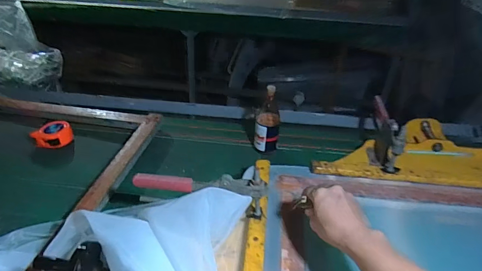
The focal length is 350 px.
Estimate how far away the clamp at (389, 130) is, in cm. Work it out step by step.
Edge pixels: (381, 97), (382, 170)
Real size ≈ 16.6 cm
Size in the image = sqrt((382 - 381)^2 + (170 - 97)^2) = 73 px
Depth = focal length * real size / size in the image = 350 * 16.6 / 73 = 79.6 cm
